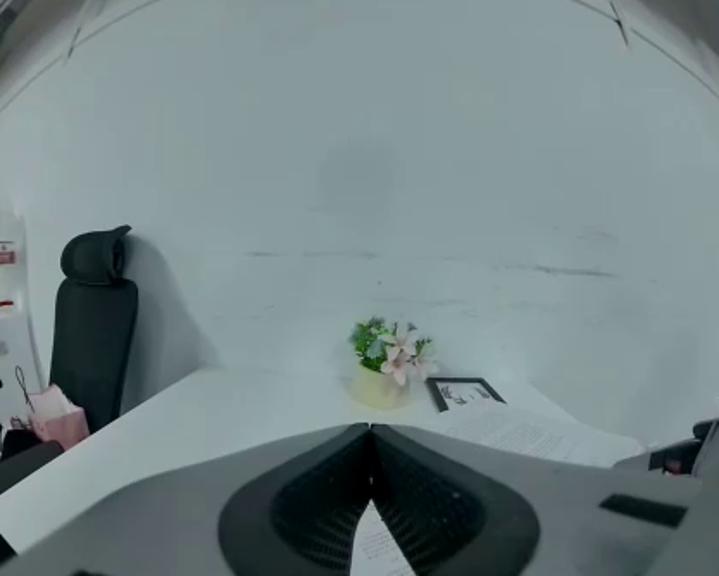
<question>Tell me how far into the scene the spot at (549, 230) sits, measured from the camera. Report lengths in mm. Number only.</question>
<answer>590</answer>
<question>what depth is the spot at (575, 199) at
Report lengths in mm. Number only.</question>
<answer>578</answer>
<question>What distance separates the spot at (288, 361) from the camera in mm? Number only.</question>
<answer>652</answer>
<question>Using depth, how far is the spot at (549, 230) from the spot at (169, 307) in mm? Number only.</question>
<answer>1077</answer>
<question>Work out how far the spot at (156, 226) is from the camera's viewpoint. Report lengths in mm. Number only.</question>
<answer>651</answer>
